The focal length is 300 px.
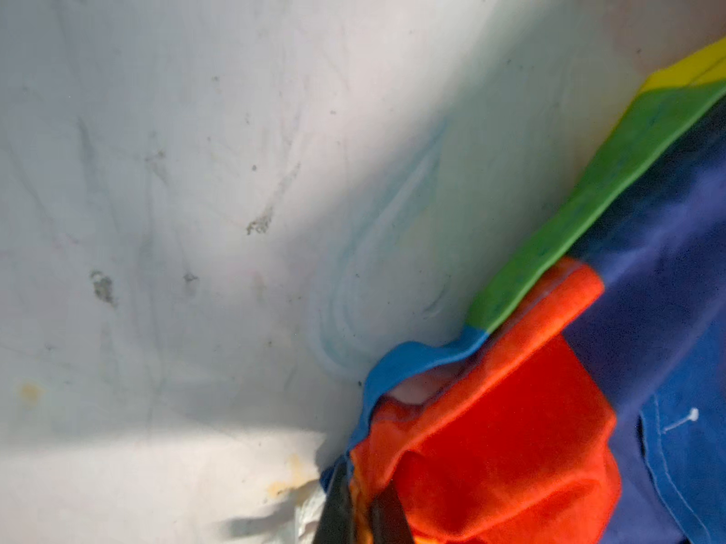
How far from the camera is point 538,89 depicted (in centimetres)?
9.3

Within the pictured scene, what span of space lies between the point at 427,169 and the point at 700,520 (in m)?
0.187

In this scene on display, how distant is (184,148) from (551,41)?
102 millimetres

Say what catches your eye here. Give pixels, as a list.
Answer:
- shorts (500, 438)

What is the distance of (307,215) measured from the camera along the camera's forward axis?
3.32 inches

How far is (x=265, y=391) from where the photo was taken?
3.65 inches

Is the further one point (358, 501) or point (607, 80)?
point (607, 80)

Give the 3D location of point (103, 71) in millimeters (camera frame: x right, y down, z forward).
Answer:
(-55, -39, 67)

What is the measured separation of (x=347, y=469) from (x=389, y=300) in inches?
1.91

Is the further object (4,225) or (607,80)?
(607,80)

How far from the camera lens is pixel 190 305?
8.2 centimetres

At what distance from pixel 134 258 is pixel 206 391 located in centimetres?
4.0

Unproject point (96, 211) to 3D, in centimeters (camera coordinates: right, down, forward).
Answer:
(-6.2, -1.3, 7.2)

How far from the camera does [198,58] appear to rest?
71 mm

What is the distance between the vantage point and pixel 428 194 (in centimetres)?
9.2

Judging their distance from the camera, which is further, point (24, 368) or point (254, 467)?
point (254, 467)

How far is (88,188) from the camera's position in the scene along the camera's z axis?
70mm

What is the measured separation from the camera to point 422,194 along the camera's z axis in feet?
0.301
